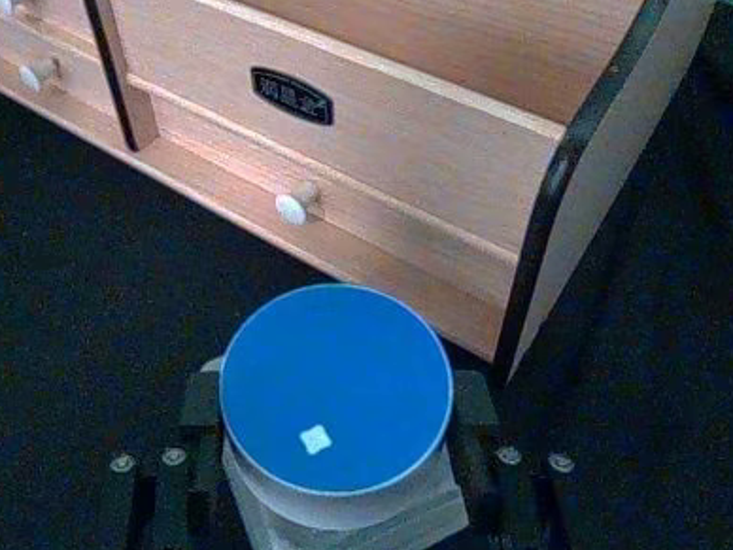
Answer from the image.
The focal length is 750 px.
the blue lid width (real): 4.6 cm.
